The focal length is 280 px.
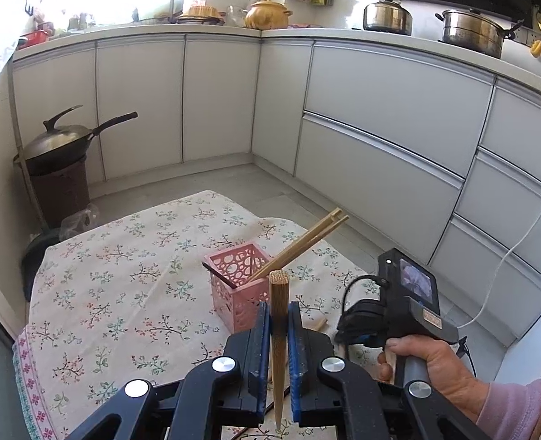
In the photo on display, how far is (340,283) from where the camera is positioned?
482mm

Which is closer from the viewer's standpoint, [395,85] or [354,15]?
[395,85]

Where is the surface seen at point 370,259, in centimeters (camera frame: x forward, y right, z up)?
(98.5, 37.3, -14.2)

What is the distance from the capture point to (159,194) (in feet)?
4.10

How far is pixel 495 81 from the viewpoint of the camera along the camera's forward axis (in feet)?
1.62

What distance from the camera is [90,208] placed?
0.91 metres

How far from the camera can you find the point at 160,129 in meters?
1.20

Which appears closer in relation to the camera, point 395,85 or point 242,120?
point 395,85

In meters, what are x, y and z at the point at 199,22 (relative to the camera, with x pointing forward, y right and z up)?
(1.158, -0.378, 1.040)

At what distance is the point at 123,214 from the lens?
3.543ft

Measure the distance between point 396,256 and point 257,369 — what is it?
0.28 metres

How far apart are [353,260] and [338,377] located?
0.95 m

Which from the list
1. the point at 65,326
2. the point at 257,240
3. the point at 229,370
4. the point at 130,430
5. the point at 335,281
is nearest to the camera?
the point at 130,430

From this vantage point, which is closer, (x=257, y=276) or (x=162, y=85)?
(x=257, y=276)

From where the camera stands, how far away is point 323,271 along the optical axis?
0.51 meters

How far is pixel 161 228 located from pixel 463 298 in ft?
3.05

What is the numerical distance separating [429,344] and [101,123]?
51.52 inches

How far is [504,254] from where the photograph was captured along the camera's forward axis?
0.59 meters

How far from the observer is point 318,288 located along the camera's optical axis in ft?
1.54

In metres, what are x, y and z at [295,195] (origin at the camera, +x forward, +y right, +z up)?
(1.352, 0.121, 0.120)

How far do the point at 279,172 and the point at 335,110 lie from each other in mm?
507

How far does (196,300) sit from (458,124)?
2.608 ft

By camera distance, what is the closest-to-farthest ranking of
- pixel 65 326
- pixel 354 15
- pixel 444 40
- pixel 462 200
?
pixel 65 326 → pixel 462 200 → pixel 444 40 → pixel 354 15
